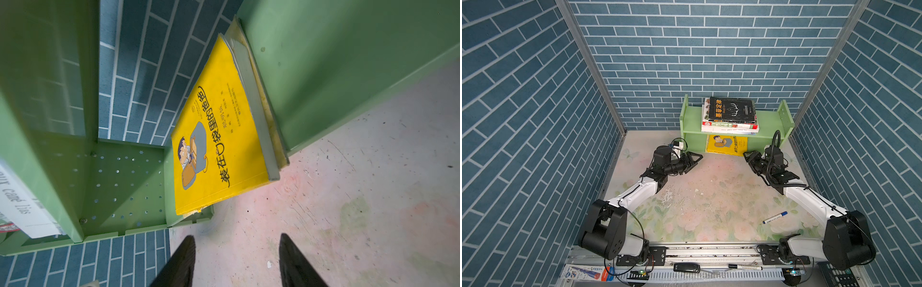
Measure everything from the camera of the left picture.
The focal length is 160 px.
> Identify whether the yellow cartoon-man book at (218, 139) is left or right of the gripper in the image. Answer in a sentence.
The yellow cartoon-man book at (218, 139) is positioned to the gripper's left.
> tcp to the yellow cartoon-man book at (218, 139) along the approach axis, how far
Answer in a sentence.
Ignoring sideways offset, the yellow cartoon-man book at (218, 139) is ahead of the fingertips along the gripper's pointing direction by 10.8 cm.
